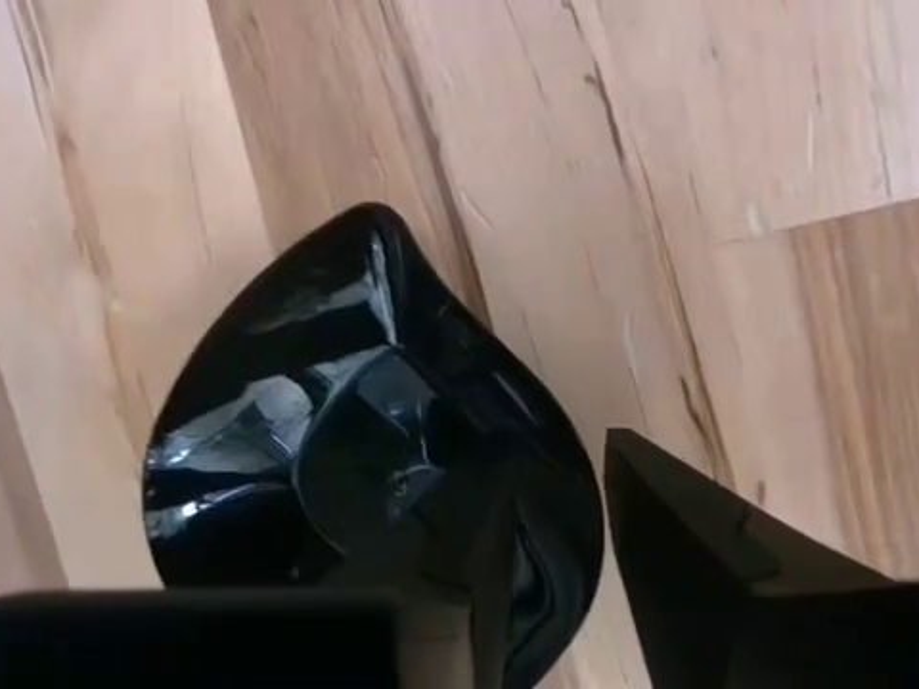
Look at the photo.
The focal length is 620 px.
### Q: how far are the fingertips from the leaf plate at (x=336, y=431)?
Approximately 4.2 cm.

